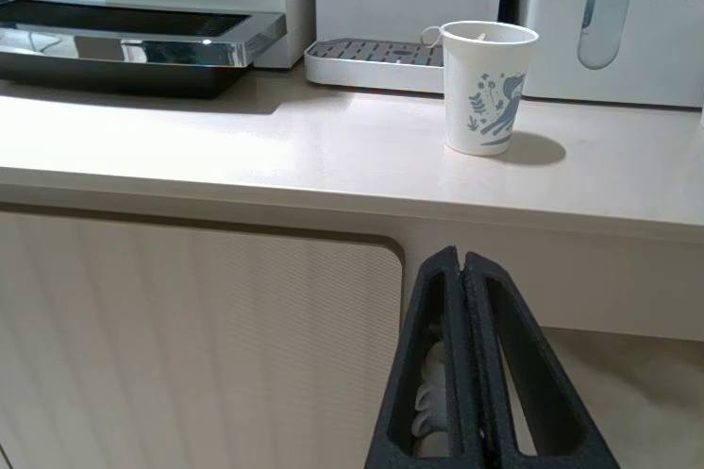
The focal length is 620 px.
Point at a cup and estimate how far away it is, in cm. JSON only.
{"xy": [489, 47], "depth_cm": 44.5}
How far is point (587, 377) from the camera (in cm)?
74.0
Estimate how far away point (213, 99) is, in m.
0.585
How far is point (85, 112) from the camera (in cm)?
54.4
